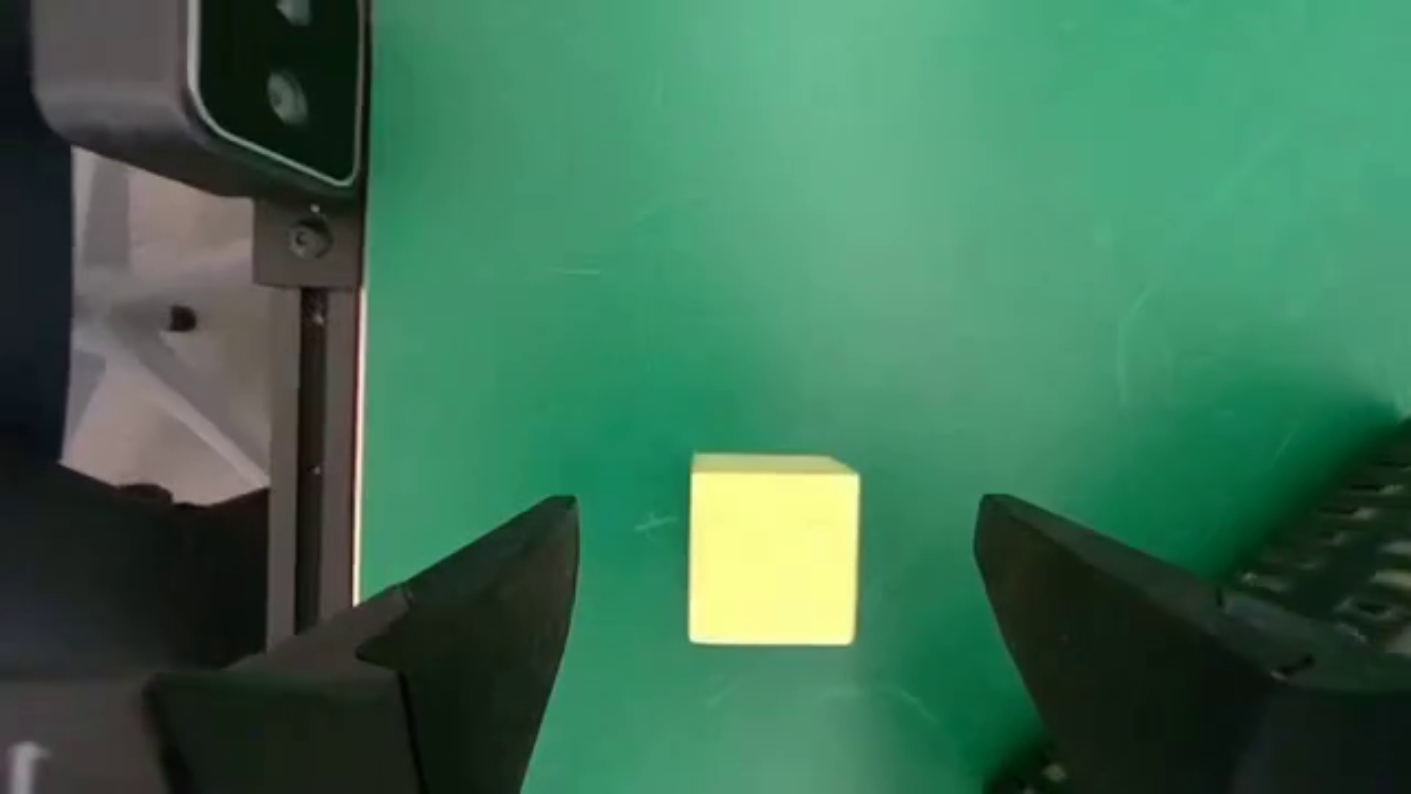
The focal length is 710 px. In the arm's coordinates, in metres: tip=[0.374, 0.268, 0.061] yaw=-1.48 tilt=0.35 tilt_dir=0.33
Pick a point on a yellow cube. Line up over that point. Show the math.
Yellow cube: at (770, 550)
Spot straight below the gripper: (777, 501)
Offset right in the image ≈ -0.002 m
Offset up in the image ≈ -0.009 m
Image right, in the arm's axes = (cos(yaw), sin(yaw)) = (cos(-1.48), sin(-1.48)) = (0.091, -0.996)
Image up, in the arm's axes = (-sin(yaw), cos(yaw)) = (0.996, 0.091)
Move = offset right × image right + offset up × image up = -0.002 × (0.091, -0.996) + (-0.009) × (0.996, 0.091) = (-0.009, 0.001) m
Goal = tip + move = (0.374, 0.268) + (-0.009, 0.001) = (0.365, 0.269) m
Distance to move = √((-0.009)² + 0.001²) = 0.009 m
Lined up before moving (within 0.02 m)? 0.009 < 0.02, so yes
